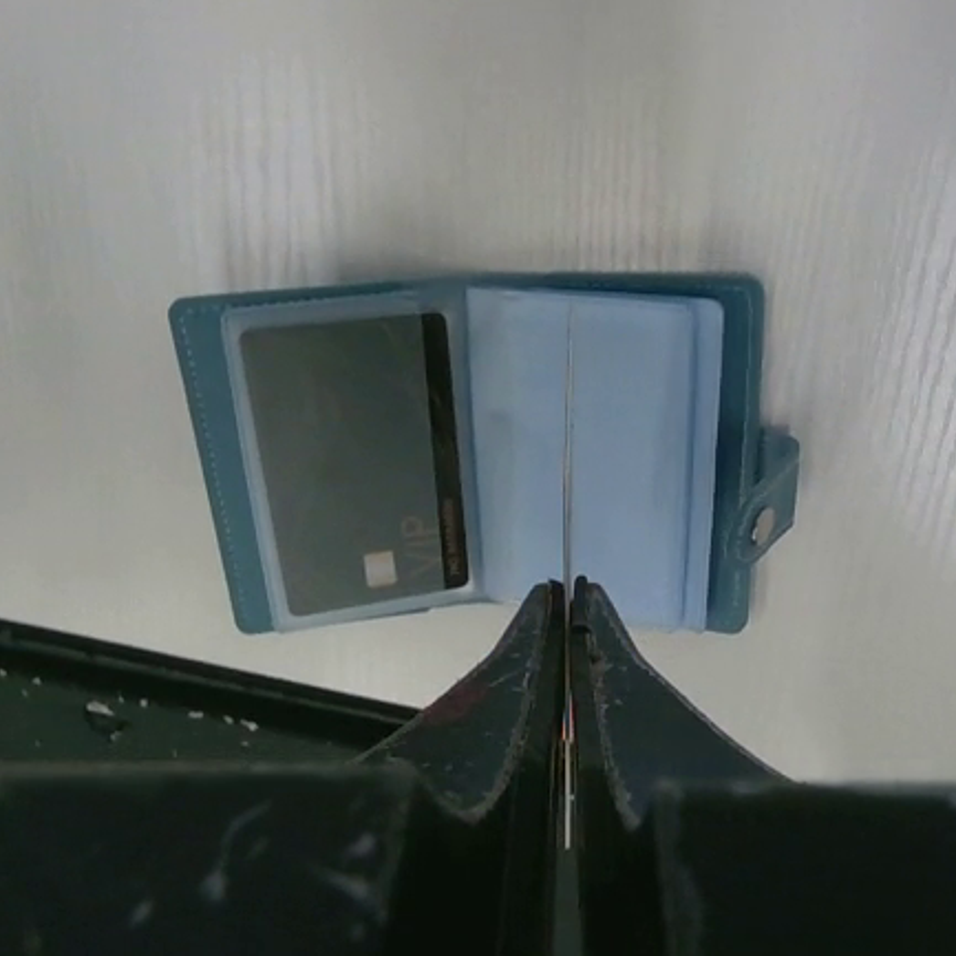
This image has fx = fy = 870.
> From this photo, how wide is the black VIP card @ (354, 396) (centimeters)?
About 5.3 cm.
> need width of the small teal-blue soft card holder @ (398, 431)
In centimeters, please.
About 9.8 cm.
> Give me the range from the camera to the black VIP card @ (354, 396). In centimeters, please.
About 23.7 cm.
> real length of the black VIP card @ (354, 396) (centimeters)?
About 8.4 cm.
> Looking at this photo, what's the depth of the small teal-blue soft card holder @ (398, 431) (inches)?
About 9.6 in.
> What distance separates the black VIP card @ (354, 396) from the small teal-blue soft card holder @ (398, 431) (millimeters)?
About 16 mm.
